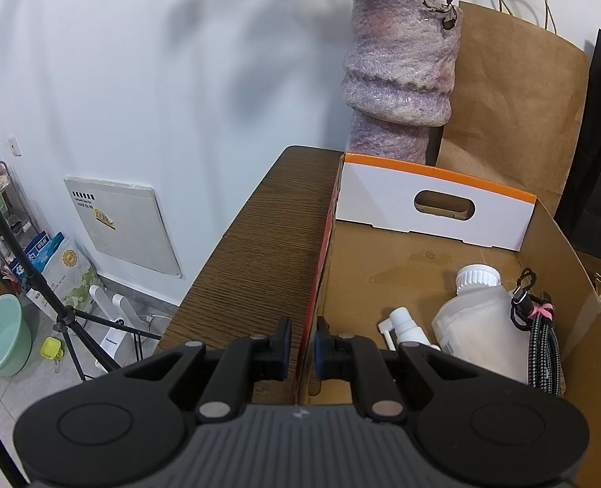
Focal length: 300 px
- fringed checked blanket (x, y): Can't see any fringed checked blanket
- closer one (the jug, pixel (x=519, y=203)): The jug
- the box at pixel (x=422, y=263) camera range: 26.3 cm
